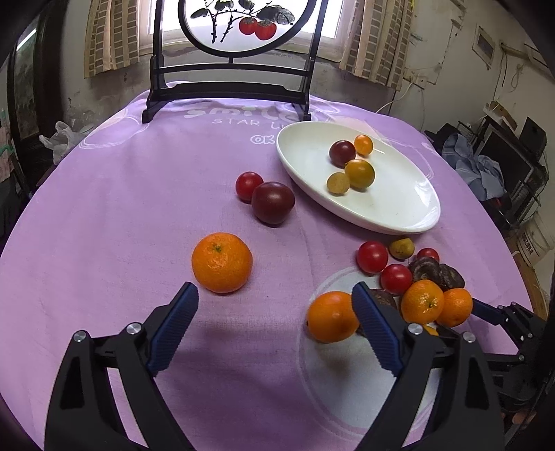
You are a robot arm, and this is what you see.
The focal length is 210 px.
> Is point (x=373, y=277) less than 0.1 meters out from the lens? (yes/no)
No
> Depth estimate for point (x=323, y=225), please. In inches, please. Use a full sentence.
Point (x=323, y=225) is at a depth of 8.6 inches.
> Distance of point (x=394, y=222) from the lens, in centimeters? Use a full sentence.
The camera sees point (x=394, y=222) at a depth of 23.4 centimeters.
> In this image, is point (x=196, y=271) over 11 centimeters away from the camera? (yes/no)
Yes
